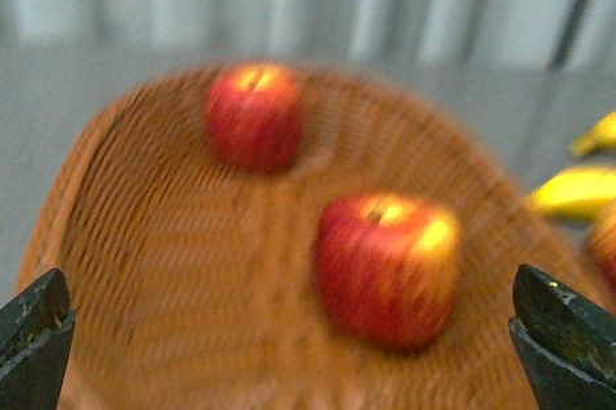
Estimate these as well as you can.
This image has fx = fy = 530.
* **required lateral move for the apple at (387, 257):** Right
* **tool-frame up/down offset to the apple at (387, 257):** 3.2 in down
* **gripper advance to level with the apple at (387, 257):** 3.8 in
